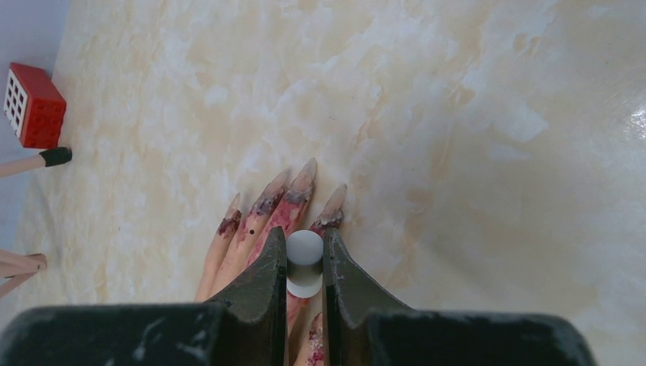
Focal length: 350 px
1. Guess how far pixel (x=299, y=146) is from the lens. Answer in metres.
0.198 m
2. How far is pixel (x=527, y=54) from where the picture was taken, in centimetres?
13.3 cm
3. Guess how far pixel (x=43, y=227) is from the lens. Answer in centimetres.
44.8 cm
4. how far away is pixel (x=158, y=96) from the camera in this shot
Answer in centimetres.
28.5 cm
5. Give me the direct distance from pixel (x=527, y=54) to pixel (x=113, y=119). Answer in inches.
13.4 in
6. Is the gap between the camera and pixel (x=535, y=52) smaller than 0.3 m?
yes
